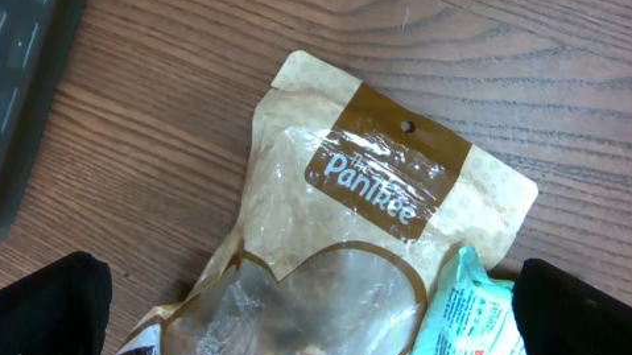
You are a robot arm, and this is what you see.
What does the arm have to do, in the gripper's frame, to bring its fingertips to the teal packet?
right: 78 millimetres; down: 107 millimetres; forward: 70 millimetres
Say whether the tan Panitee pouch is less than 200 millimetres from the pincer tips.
yes
